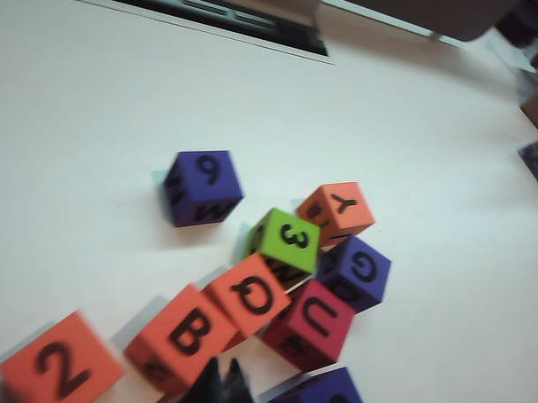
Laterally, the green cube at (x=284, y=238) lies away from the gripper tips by 3 centimetres right.
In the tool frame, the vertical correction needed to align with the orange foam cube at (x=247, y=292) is 13 centimetres down.
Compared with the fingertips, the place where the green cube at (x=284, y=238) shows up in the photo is higher.
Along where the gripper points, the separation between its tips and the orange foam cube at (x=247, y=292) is 18 centimetres.
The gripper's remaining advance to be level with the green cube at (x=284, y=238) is 24 centimetres.
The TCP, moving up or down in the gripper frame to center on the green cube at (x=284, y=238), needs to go 11 centimetres down.
